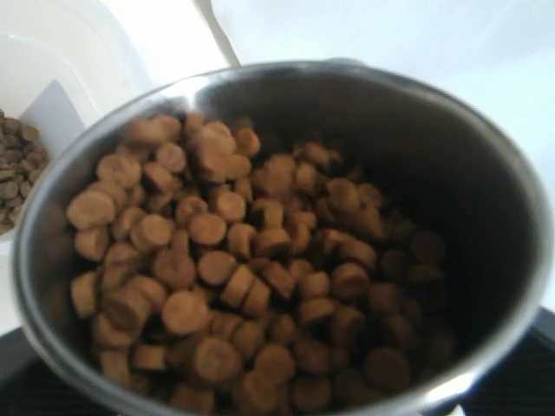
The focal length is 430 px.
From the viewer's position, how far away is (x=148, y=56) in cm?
37.7

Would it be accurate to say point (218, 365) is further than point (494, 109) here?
No

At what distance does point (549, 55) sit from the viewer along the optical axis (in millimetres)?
251

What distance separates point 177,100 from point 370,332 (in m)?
0.069

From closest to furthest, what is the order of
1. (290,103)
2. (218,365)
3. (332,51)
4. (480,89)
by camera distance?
(218,365) → (290,103) → (480,89) → (332,51)

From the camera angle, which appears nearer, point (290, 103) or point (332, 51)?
point (290, 103)

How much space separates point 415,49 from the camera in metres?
0.302

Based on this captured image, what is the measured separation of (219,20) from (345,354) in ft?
1.324

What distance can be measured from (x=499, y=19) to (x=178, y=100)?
23.6cm

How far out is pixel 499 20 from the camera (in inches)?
10.23

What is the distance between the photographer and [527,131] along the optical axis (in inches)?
10.97

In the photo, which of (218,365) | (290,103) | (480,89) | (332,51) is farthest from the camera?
(332,51)

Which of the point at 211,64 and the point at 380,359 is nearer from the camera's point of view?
the point at 380,359

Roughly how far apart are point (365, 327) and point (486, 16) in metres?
0.254

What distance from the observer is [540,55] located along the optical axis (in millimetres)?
253

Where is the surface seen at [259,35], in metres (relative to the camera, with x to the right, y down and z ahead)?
(-0.015, -0.144, 0.392)

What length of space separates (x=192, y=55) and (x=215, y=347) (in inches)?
14.72

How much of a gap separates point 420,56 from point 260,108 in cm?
22.8

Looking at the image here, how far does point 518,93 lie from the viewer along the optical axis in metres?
0.271

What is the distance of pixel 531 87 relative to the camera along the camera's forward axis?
0.265 meters

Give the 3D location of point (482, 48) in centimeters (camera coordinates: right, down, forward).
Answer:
(13.1, -9.2, 27.3)

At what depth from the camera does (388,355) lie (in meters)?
0.068

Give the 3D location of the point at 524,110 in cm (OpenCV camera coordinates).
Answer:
(15.7, -5.2, 27.4)
